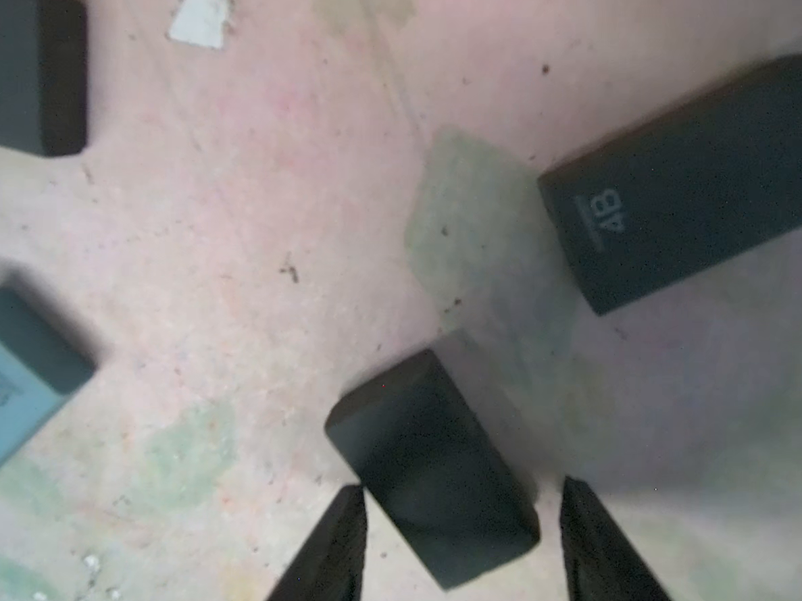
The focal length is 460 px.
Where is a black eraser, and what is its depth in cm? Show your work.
Position in the image: (727, 172)
Edge pixels: (669, 111), (733, 255)
Span in the image = sqrt((733 - 669)**2 + (255 - 111)**2) = 158 px
Real span ~ 2.5 cm
Distance from the camera = focal length * real span / span in the image = 460 * 2.5 / 158 = 7.3 cm
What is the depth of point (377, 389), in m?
0.09
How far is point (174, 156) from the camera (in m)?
0.09
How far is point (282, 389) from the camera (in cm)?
9.8
